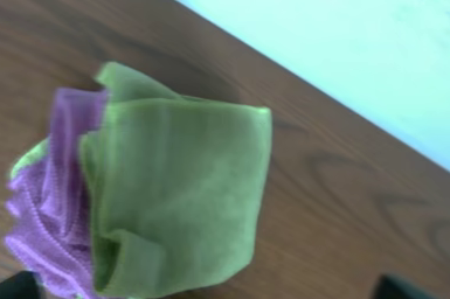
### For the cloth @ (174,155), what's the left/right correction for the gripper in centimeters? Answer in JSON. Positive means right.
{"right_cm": -1.7}

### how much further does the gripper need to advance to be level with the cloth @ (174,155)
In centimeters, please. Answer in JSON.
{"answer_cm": 14.7}

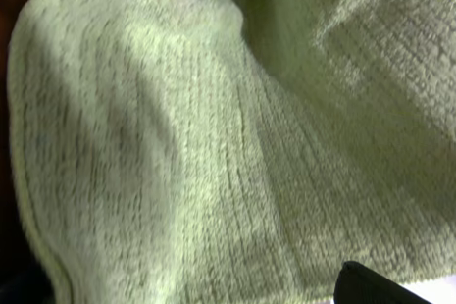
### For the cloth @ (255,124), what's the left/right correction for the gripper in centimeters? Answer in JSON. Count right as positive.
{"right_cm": 3.8}

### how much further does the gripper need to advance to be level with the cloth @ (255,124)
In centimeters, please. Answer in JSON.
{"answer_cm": 9.6}

